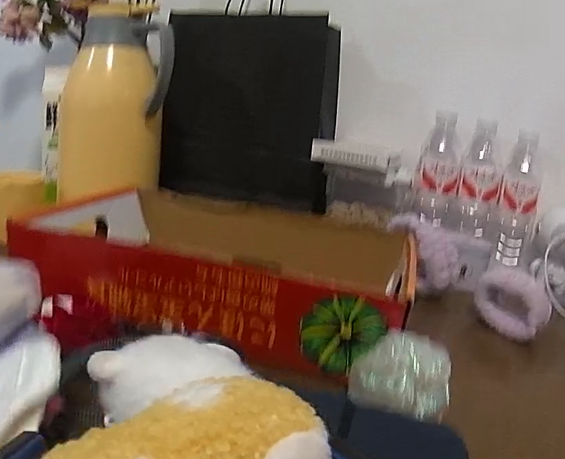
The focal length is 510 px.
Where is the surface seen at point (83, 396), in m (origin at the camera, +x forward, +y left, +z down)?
(0.267, 0.114, 0.096)

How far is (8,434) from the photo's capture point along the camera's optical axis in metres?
0.174

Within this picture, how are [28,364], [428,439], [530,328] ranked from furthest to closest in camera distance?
1. [530,328]
2. [428,439]
3. [28,364]

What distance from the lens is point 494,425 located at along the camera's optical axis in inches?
12.64

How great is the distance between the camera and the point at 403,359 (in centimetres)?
28.7

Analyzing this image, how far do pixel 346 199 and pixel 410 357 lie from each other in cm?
40.8

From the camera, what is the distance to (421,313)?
52.2cm

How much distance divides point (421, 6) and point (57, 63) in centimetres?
68.2

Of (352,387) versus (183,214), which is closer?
(352,387)

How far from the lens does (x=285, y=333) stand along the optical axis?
1.132 feet

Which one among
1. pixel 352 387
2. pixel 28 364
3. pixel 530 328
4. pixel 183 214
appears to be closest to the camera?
pixel 28 364

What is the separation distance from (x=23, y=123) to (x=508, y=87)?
916mm

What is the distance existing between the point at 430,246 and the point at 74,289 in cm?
38.4

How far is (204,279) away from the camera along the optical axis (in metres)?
0.351

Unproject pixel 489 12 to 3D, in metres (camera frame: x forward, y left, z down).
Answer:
(0.690, -0.329, -0.340)

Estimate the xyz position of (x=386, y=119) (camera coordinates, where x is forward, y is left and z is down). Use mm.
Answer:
(768, -164, -173)

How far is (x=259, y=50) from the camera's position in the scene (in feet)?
2.287

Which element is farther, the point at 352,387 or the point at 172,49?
the point at 172,49

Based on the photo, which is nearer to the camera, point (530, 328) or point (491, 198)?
point (530, 328)

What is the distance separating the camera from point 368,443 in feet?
0.763

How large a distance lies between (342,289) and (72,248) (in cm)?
20.8

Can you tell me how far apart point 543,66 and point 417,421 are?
0.648 meters

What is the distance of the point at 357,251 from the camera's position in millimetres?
554
